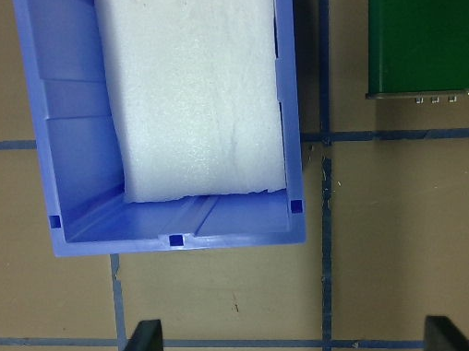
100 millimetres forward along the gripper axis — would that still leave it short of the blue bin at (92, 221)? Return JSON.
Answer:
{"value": true}
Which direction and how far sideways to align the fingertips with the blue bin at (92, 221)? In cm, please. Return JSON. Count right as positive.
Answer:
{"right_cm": -15.7}
